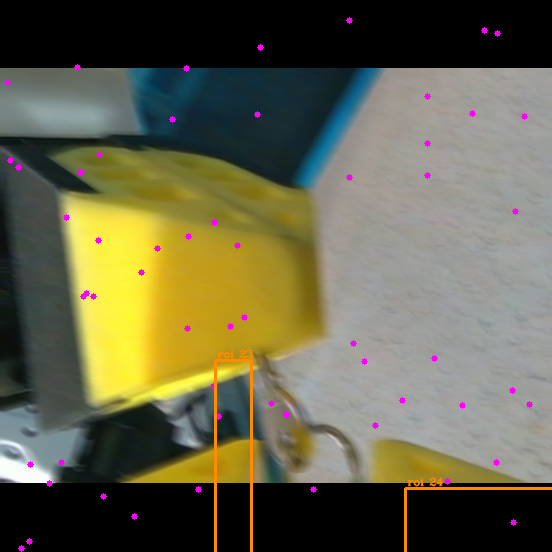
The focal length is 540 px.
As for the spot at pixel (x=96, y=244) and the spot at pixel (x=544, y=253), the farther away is the spot at pixel (x=544, y=253).
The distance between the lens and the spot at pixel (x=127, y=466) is 426 millimetres.
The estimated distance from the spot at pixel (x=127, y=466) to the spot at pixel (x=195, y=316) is 386 millimetres.
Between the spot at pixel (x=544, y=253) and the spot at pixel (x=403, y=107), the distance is 293 millimetres.
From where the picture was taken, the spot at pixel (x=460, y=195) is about 409 millimetres away.
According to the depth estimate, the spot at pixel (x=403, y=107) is 556 millimetres from the camera.
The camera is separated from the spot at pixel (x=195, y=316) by 82 millimetres.
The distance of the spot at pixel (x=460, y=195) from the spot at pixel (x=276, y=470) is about 272 millimetres.
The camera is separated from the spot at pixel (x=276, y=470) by 462 millimetres.
